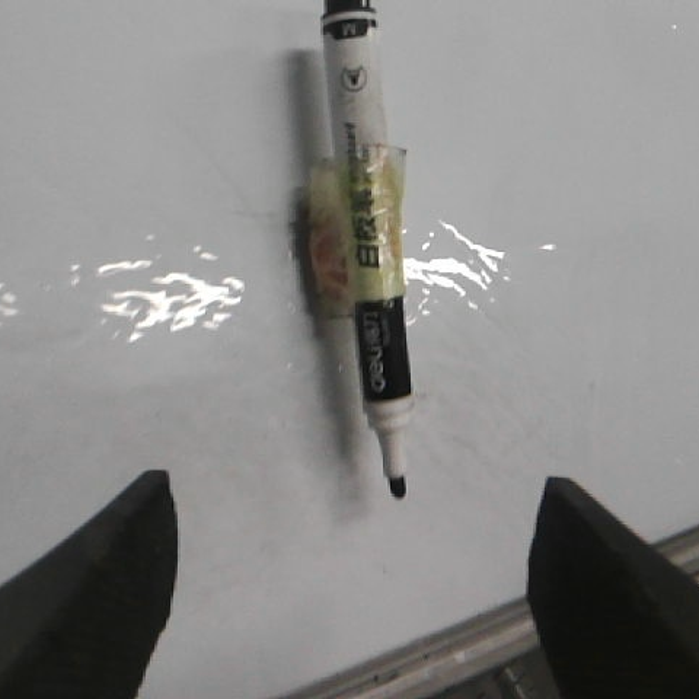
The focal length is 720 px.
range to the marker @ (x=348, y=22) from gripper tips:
5.0 in
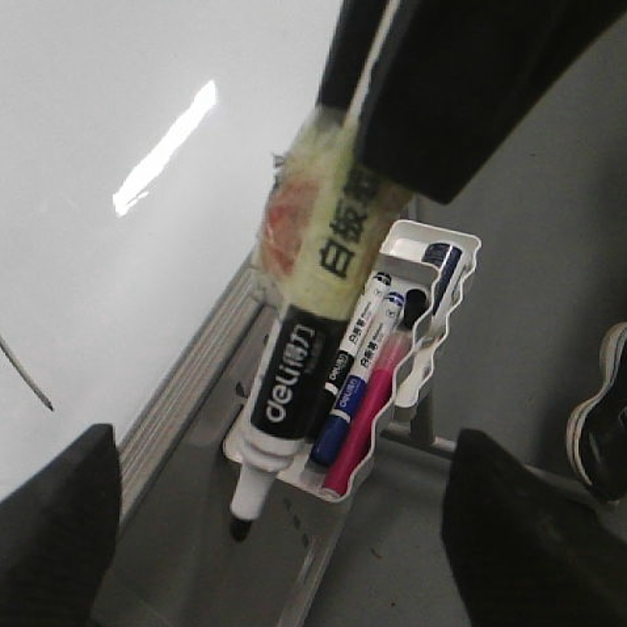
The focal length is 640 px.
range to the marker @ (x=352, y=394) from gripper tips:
12.8 in
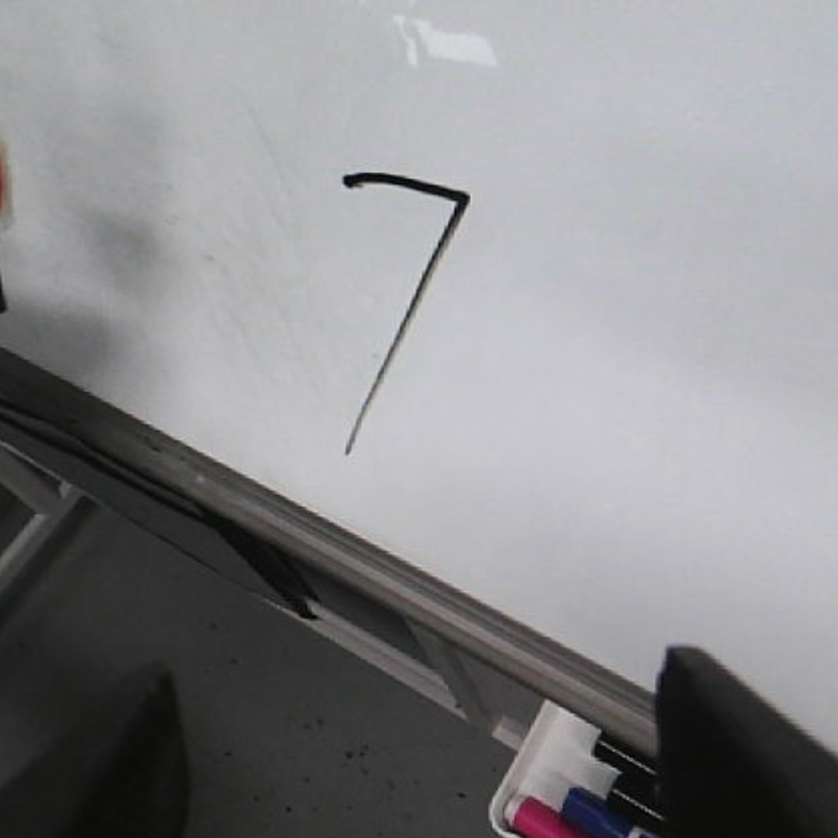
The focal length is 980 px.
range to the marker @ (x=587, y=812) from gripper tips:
13.8 in
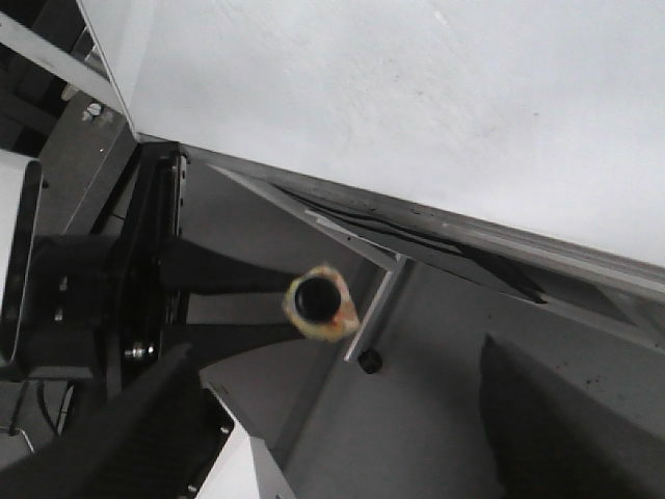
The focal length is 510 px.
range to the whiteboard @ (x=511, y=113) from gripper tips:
7.3 in
